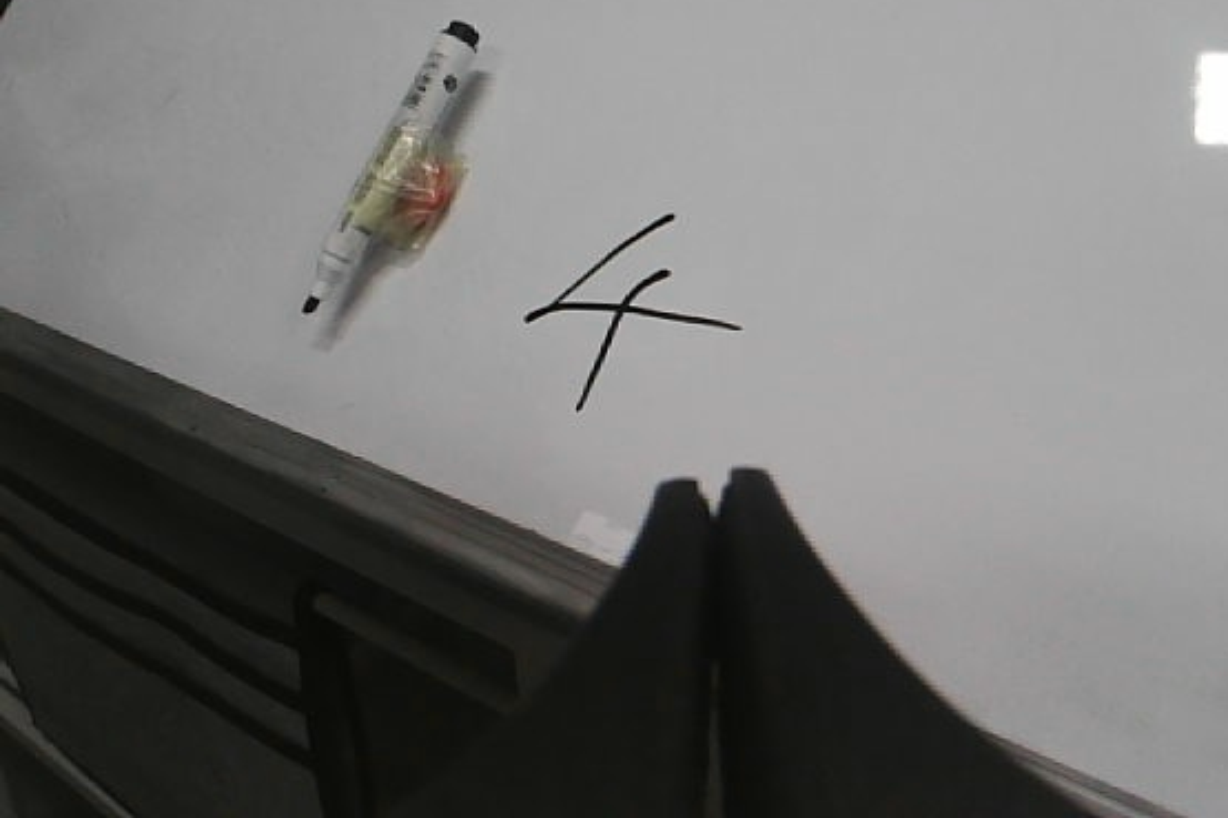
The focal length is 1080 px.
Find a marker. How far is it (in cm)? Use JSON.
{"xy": [446, 69], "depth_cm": 43.2}
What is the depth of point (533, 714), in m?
0.07
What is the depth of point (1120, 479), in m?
0.29
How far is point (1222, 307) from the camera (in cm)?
29.1
